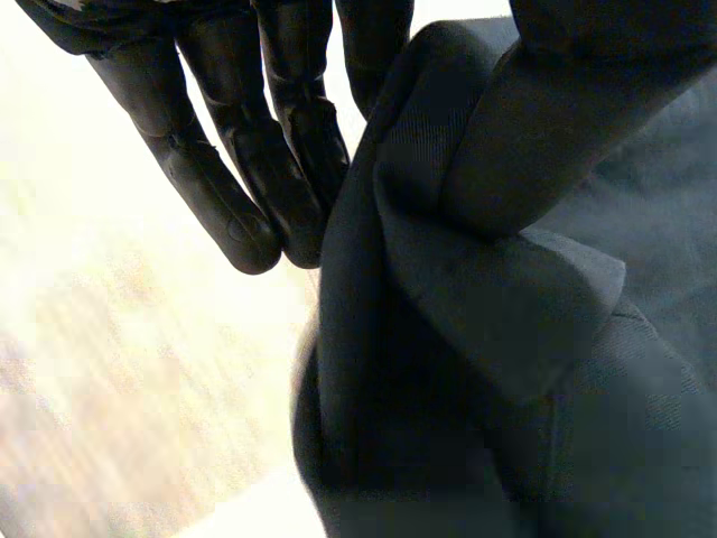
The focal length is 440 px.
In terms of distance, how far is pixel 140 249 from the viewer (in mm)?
677

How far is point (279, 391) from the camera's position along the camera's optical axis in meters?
0.75

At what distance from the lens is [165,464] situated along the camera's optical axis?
69.5 centimetres

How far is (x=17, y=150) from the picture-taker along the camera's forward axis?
0.62 metres

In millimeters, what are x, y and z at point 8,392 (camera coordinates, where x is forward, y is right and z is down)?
(625, -503, 172)

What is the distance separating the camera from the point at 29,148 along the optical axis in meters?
0.63

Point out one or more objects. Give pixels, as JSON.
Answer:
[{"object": "cloth", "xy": [482, 337]}]

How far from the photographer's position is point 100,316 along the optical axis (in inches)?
25.99

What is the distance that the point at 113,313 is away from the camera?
666mm

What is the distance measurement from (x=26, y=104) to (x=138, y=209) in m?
0.20

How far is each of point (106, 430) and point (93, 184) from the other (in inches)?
14.76

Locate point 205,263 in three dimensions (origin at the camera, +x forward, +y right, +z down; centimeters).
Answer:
(70.8, -24.8, -1.4)

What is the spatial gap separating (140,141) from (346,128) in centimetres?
33.7

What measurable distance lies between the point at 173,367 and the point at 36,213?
299 millimetres

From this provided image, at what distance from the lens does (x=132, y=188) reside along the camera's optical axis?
0.67m
